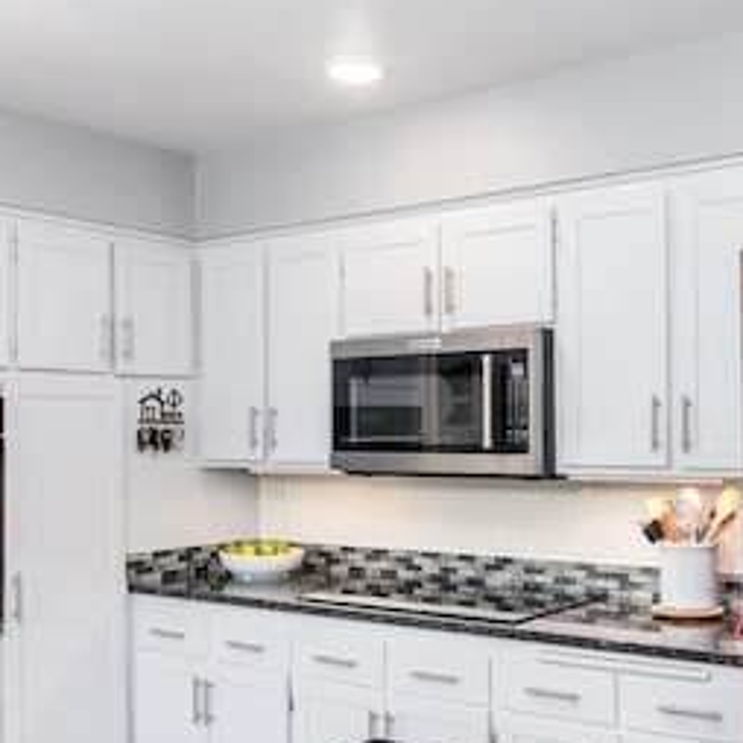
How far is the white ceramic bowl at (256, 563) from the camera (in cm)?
405.1
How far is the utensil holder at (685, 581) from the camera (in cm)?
317.6
